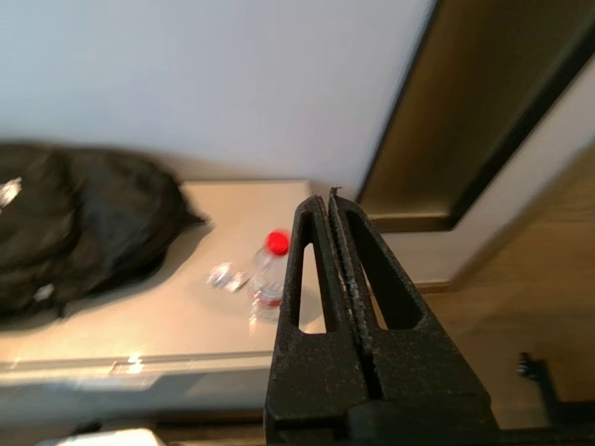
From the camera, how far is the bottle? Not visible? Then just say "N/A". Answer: roughly 57.9 centimetres
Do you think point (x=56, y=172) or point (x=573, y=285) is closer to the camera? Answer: point (x=56, y=172)
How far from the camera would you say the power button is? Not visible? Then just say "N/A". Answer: N/A
